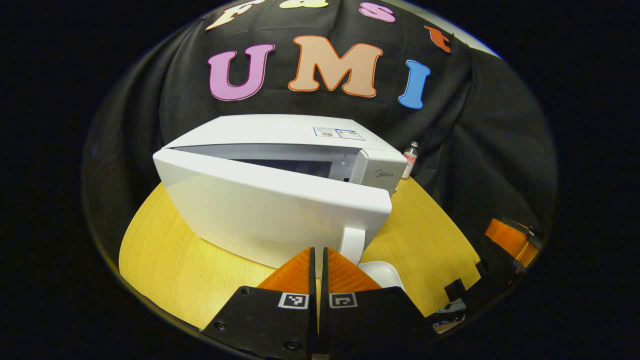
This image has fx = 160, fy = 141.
Input: Could you estimate how far the white microwave @ (300, 135) is from the camera?
(A) 43 cm
(B) 12 cm
(C) 22 cm
(D) 82 cm
Output: C
Input: Find the depth of the handle @ (352, 245).
(A) 27 cm
(B) 13 cm
(C) 3 cm
(D) 6 cm
Output: B
Input: Find the distance between the plate @ (382, 273) and the camera.
(A) 54 cm
(B) 13 cm
(C) 27 cm
Output: C
Input: What's the distance from my viewpoint to the surface at (335, 289)?
(A) 8 cm
(B) 4 cm
Output: A
Input: Please tell me the depth of the surface at (398, 193) as seen from the camera.
(A) 52 cm
(B) 36 cm
Output: A
Input: Let me know whether the surface at (354, 106) is farther from the camera than 100 cm.
(A) No
(B) Yes
Output: A
Input: how far apart the plate @ (382, 273) and the handle @ (352, 245)
(A) 23 cm
(B) 39 cm
Output: A
Input: How far does the camera sit from the surface at (237, 86)?
(A) 46 cm
(B) 73 cm
Output: A
